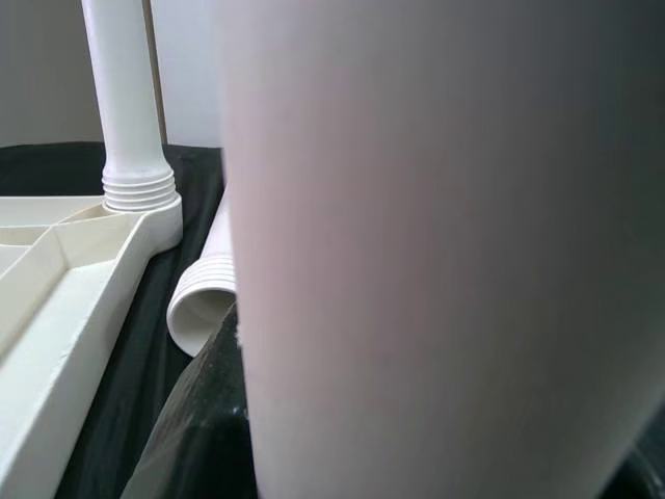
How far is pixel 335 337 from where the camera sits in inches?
2.41

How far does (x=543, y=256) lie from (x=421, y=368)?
0.02 meters

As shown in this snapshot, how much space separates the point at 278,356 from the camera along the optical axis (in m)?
0.07

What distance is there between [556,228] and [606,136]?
12 mm

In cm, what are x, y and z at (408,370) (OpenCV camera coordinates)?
(1.1, 1.8, 6.0)

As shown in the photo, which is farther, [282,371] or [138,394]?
[138,394]

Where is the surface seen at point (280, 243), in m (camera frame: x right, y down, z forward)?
(-0.008, 0.000, 0.061)

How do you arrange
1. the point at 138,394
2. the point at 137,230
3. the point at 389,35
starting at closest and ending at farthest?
the point at 389,35 < the point at 138,394 < the point at 137,230

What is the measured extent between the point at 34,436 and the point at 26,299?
0.12m

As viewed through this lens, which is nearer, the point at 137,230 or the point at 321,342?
the point at 321,342

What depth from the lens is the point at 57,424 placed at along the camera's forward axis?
16.8cm

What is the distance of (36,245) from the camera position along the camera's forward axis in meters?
0.27

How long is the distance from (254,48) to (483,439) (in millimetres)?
65

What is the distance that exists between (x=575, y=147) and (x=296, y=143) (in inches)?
1.35

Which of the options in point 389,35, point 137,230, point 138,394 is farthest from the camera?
point 137,230

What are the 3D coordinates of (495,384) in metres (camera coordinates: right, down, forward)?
(0.024, 0.021, 0.061)

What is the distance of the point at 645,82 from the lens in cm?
4.8

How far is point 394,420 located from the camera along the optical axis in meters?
0.06

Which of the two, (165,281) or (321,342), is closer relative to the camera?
(321,342)

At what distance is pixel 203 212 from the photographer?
15.11 inches

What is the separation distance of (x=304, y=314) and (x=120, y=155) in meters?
0.26

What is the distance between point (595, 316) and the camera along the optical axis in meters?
0.06

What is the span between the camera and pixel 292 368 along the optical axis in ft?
0.21
